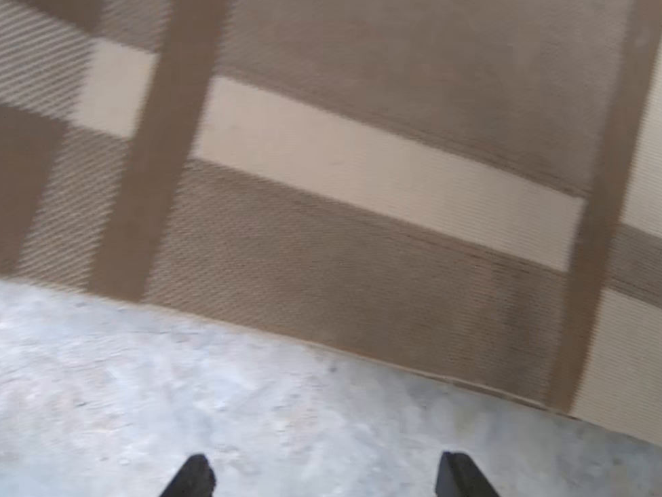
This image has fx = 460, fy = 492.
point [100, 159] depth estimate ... 17.6 centimetres.
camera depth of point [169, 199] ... 18.2 centimetres.
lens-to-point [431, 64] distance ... 20.2 centimetres.
